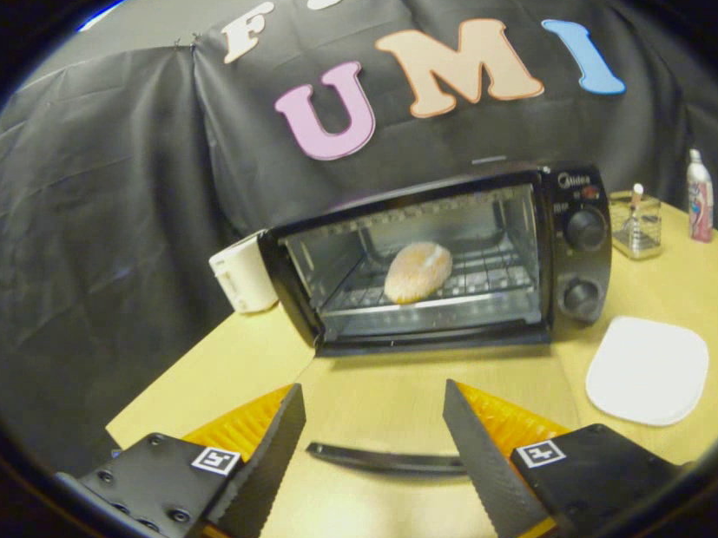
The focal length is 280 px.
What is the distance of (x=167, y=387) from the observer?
1.215 ft

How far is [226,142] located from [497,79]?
2.777 feet

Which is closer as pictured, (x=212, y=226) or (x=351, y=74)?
(x=351, y=74)

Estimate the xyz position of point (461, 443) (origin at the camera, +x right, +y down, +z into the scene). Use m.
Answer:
(0.043, 0.088, 0.096)

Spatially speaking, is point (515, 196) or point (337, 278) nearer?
point (515, 196)

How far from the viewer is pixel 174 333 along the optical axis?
73.3cm

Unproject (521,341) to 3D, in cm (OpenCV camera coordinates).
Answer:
(15.5, 8.0, 23.3)

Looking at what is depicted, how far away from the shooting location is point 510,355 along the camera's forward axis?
0.813 feet

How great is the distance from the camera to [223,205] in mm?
882

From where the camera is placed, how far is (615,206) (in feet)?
1.116

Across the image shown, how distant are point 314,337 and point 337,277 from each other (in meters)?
0.093

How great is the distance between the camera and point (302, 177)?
0.784m

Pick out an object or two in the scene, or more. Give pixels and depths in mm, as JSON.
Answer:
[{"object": "toaster oven", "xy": [439, 256], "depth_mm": 281}]

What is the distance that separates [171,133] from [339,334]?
0.985 meters

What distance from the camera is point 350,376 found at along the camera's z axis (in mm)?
299

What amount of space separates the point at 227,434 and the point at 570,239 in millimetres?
260

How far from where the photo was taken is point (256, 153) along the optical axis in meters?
0.797

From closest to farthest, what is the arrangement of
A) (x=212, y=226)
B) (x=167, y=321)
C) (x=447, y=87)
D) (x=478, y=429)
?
1. (x=478, y=429)
2. (x=447, y=87)
3. (x=167, y=321)
4. (x=212, y=226)
